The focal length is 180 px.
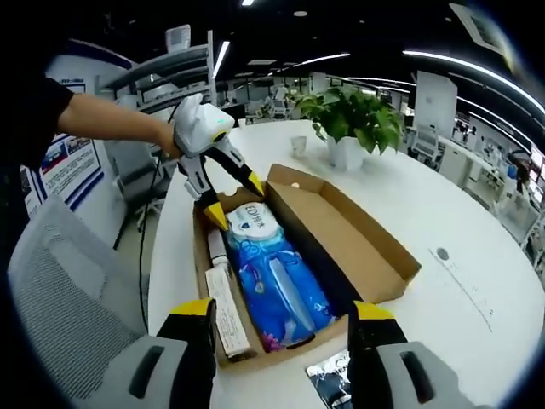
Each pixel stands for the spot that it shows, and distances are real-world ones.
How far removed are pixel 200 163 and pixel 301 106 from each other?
47.2 centimetres

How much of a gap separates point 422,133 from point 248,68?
5.687m

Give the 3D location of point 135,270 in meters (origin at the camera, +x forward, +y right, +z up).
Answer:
(1.146, -1.279, -0.455)

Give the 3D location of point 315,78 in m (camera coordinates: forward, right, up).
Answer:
(4.970, 1.224, 5.054)

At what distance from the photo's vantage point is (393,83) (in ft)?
11.972

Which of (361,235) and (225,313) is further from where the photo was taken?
(361,235)

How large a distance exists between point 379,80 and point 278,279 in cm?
677.5

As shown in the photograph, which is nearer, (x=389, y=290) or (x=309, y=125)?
(x=389, y=290)

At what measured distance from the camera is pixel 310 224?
25.9 centimetres

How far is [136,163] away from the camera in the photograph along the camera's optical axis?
1.448 metres

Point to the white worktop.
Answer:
(477,230)

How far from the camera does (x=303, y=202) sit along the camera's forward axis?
333mm

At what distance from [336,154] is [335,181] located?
4.97 inches

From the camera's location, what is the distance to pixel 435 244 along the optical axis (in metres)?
0.308

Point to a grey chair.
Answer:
(60, 298)

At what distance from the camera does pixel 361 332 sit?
0.212 feet

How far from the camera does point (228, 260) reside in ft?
0.959

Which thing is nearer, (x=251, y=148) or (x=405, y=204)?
(x=405, y=204)

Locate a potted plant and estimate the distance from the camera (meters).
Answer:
(351, 128), 0.466 meters

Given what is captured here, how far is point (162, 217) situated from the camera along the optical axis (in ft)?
1.399
